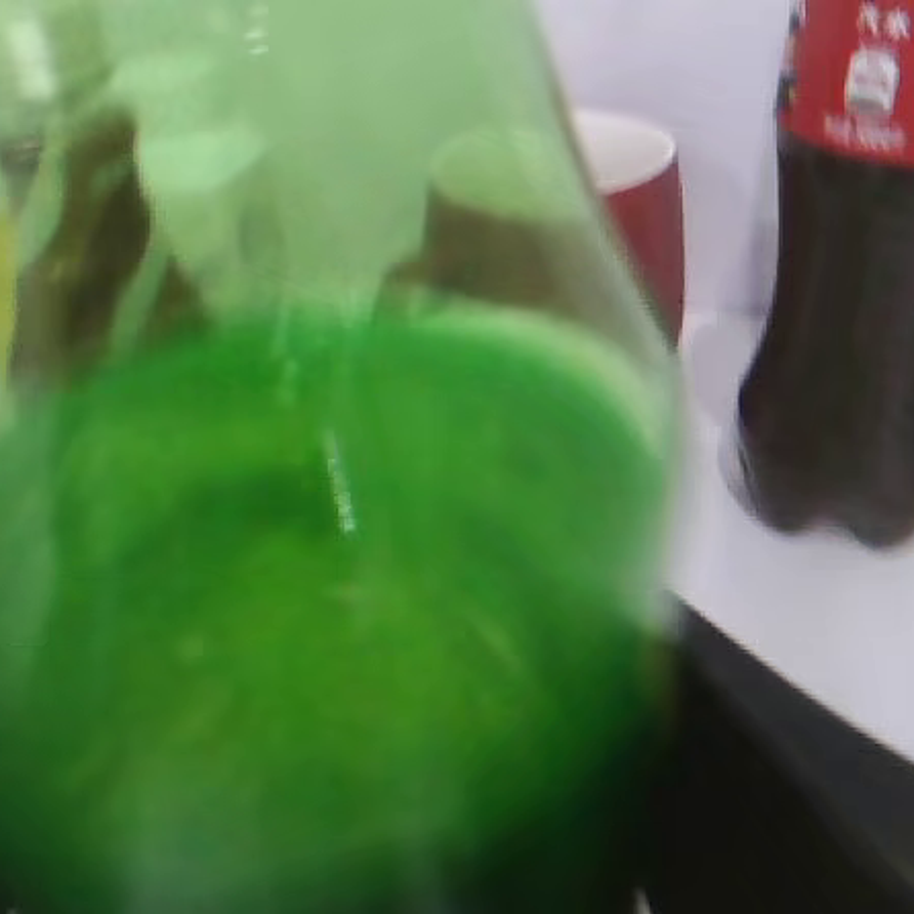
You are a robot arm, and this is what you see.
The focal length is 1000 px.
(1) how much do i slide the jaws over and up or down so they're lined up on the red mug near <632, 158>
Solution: 0.102 meters right, 0.026 meters up
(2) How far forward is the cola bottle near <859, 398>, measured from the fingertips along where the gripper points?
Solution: 0.134 meters
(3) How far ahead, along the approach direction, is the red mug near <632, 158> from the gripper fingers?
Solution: 0.232 meters
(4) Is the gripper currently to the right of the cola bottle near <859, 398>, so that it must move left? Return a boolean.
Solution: false
